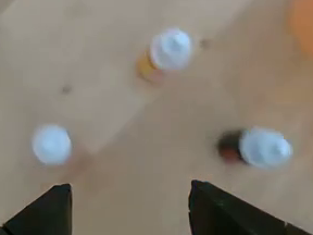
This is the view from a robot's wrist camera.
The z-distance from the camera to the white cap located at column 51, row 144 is 17.5 cm.
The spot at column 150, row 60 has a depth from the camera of 18.1 cm.
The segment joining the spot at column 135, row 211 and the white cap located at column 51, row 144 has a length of 6.0 cm.
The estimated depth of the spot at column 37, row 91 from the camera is 18.6 cm.
